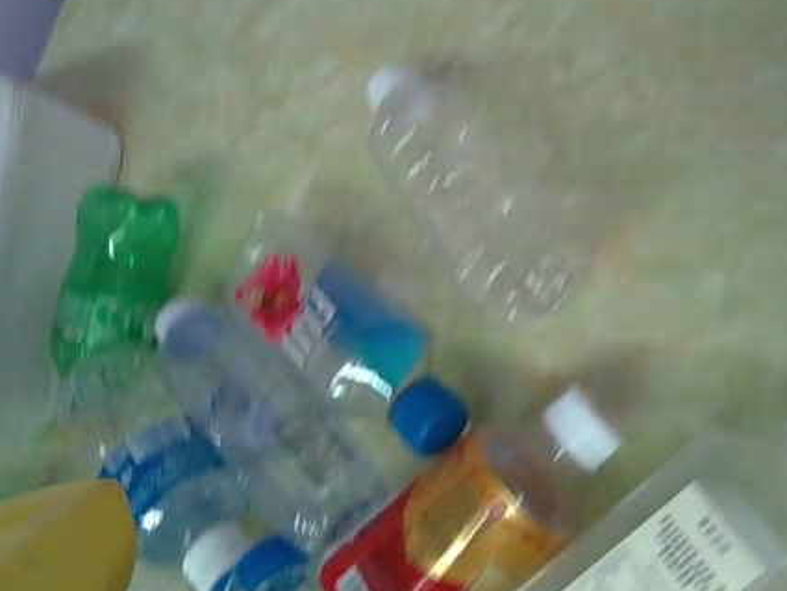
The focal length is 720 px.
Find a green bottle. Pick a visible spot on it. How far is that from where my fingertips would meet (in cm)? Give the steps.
Where the fingertips would meet: pixel (491, 507), depth ~ 9.3 cm
Green bottle: pixel (115, 289), depth ~ 43.4 cm
Ahead = object depth - fingertip depth = 43.4 - 9.3 = 34.1 cm
Right of the fingertips ~ -22.1 cm
Down from the fingertips ~ 0.3 cm
Distance = sqrt(ahead**2 + right**2 + down**2) = sqrt(34.1**2 + (-22.1)**2 + 0.3**2) = 40.6 cm
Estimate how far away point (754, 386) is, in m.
0.292
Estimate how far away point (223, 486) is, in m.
0.363
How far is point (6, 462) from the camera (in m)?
0.506
